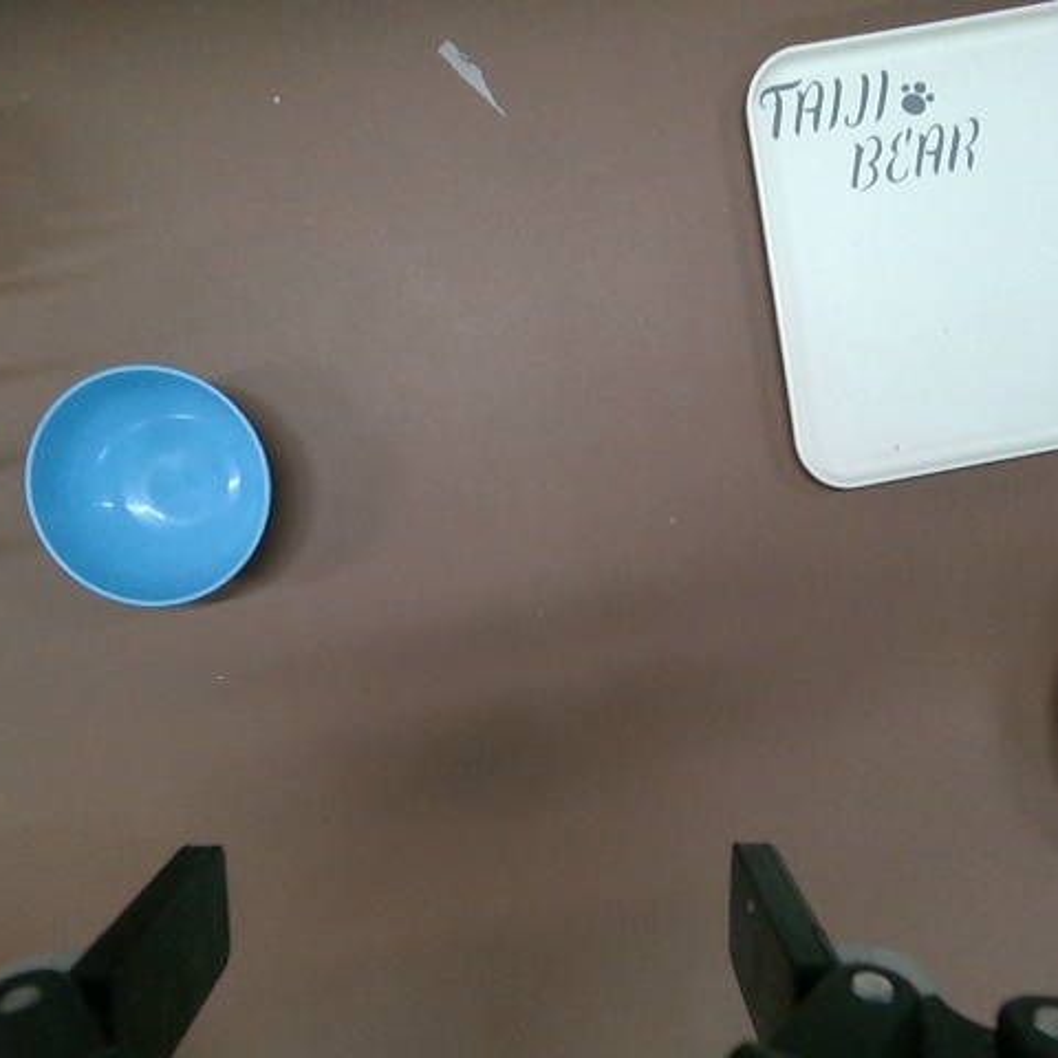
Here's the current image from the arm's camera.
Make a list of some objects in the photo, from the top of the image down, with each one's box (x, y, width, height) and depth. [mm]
white paper scrap: [439, 40, 66, 77], 500 mm
blue bowl: [26, 366, 245, 240], 508 mm

